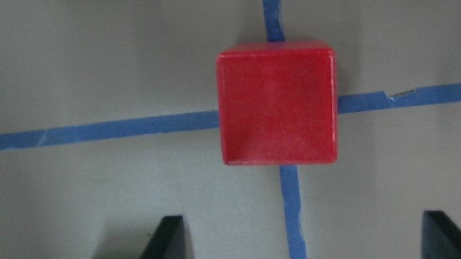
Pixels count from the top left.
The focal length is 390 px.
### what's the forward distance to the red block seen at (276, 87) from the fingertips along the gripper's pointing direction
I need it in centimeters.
0.8 cm

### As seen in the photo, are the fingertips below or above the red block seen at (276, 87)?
Below

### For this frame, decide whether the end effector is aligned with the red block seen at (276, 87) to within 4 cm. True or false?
False

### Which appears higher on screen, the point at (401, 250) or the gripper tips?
The gripper tips

